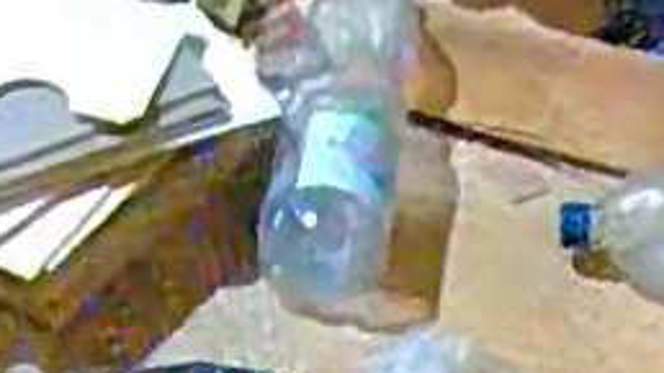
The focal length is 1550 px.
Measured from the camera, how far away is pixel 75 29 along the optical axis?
3.939 feet

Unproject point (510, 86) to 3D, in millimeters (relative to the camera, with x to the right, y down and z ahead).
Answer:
(145, -81, 1275)

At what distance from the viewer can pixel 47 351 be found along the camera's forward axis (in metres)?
0.943

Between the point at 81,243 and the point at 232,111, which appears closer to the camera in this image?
the point at 81,243

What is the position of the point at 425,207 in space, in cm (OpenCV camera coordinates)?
(6.6, 1.5, 110.0)

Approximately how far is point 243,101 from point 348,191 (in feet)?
0.304

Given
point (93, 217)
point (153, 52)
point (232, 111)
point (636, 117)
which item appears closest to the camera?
point (93, 217)

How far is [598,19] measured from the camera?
127.2cm

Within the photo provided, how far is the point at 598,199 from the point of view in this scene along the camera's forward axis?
109.4cm

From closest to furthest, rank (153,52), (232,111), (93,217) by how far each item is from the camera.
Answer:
(93,217)
(232,111)
(153,52)

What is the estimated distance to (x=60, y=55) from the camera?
4.037ft

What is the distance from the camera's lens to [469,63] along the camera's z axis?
49.78 inches

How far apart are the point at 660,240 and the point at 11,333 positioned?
0.438 meters

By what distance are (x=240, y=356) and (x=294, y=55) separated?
0.322 m

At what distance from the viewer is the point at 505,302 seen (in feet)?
3.434

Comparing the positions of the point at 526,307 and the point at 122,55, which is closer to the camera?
the point at 526,307

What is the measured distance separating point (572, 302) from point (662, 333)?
0.202ft

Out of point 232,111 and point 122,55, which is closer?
point 232,111

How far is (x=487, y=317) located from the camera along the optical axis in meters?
1.034

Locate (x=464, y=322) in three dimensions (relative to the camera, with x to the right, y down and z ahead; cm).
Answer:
(8.7, 9.0, 103.0)

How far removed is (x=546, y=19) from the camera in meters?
1.278

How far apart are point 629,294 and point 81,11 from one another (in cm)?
45.7

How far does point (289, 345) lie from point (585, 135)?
0.420 meters
